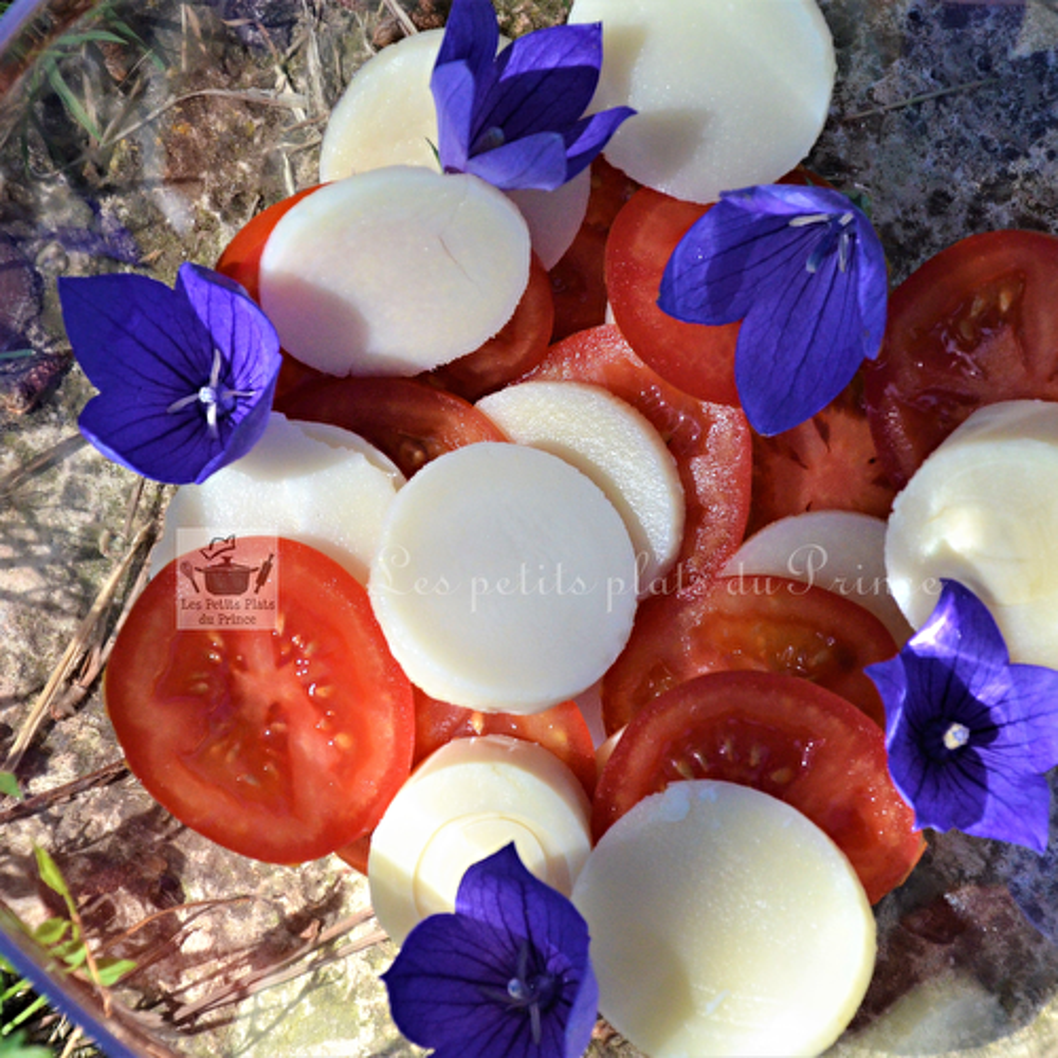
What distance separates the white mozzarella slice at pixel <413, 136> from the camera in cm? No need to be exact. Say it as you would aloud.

twenty-eight centimetres

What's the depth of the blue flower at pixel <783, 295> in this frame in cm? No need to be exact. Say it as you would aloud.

twenty-six centimetres

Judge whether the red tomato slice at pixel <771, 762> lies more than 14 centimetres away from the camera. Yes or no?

yes

